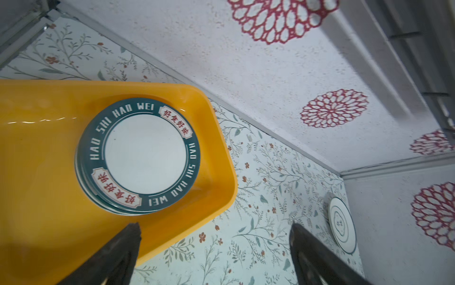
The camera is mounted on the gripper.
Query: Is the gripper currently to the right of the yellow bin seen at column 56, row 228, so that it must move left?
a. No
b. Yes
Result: b.
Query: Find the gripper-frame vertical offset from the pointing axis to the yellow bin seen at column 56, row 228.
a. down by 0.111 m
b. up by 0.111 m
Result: a.
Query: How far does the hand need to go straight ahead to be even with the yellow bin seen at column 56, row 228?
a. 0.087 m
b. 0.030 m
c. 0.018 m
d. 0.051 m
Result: a.
